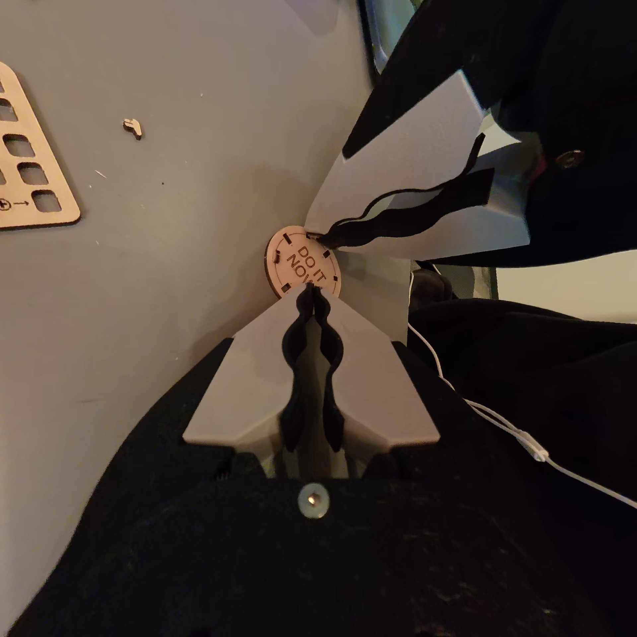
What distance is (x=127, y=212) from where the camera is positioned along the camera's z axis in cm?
10.5

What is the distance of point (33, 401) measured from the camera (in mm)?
80

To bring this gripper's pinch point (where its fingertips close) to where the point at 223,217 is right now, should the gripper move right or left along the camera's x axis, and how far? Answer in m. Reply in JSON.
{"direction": "left", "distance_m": 0.046}

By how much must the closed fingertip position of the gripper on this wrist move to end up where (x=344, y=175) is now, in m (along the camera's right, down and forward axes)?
(0.010, -0.039, -0.053)

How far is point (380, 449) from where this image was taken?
0.065 m

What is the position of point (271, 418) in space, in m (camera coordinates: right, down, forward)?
(-0.012, 0.026, 0.068)

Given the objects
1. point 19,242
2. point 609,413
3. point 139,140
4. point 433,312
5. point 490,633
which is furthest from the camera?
point 433,312

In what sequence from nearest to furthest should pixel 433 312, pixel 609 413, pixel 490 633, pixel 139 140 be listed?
pixel 490 633 < pixel 139 140 < pixel 609 413 < pixel 433 312

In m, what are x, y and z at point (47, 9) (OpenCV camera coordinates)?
(-0.101, -0.116, 0.100)

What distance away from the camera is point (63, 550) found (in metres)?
0.078

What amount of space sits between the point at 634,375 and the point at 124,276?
0.861 feet

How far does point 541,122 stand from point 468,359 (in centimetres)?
18.6

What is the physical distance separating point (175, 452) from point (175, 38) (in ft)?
0.611

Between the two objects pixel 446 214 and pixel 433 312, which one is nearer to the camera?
pixel 446 214

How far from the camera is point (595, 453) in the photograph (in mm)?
144

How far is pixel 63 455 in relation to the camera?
0.082 meters

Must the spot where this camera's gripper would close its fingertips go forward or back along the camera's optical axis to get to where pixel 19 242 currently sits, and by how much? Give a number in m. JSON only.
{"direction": "back", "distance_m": 0.068}

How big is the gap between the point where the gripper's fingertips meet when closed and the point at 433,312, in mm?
165

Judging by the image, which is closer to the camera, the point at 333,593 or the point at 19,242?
the point at 333,593

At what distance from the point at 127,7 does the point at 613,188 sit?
19.8cm

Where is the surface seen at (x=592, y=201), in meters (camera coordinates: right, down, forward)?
(0.074, -0.032, 0.073)

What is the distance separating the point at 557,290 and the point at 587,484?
263.5cm

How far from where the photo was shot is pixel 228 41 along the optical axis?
0.152 meters

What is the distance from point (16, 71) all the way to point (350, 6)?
29.8cm

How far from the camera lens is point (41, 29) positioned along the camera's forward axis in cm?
9.8

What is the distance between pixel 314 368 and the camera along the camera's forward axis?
149 mm

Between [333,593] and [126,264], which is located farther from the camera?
[126,264]
